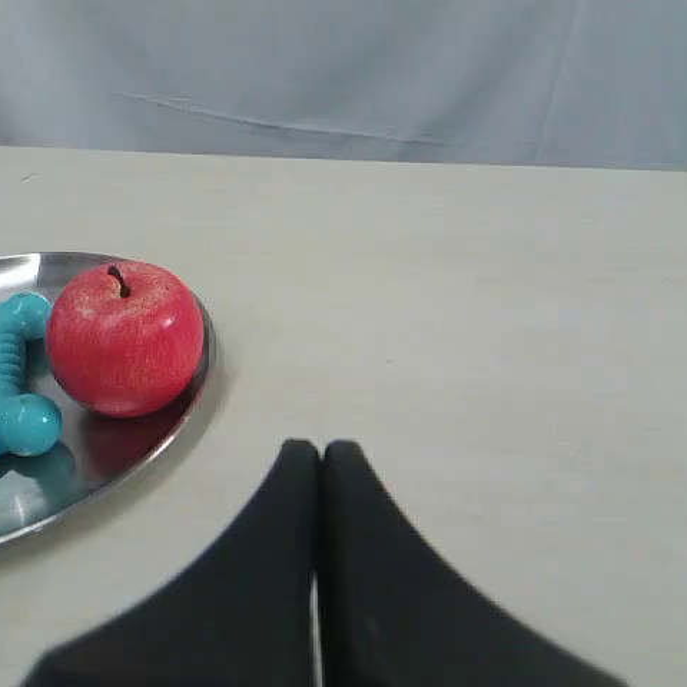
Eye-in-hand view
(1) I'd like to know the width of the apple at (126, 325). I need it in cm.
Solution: The true width of the apple at (126, 325) is 7.9 cm.
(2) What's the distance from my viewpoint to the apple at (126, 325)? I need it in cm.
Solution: Seen from the camera, the apple at (126, 325) lies at a depth of 35.4 cm.
